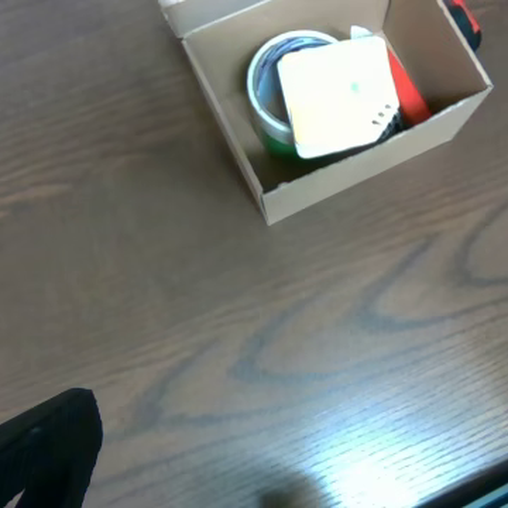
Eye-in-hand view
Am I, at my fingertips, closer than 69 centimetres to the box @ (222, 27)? yes
